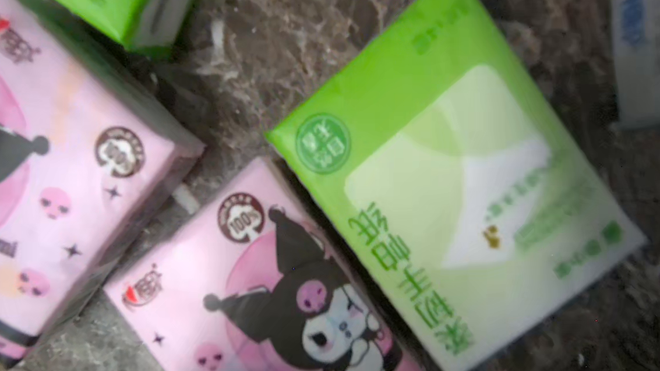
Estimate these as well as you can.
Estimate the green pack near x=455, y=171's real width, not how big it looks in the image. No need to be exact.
I'd estimate 5 centimetres.

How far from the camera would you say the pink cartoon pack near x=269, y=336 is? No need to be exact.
9 centimetres.

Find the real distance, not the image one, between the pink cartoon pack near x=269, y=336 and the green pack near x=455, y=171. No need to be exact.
Best guess: 6 centimetres.

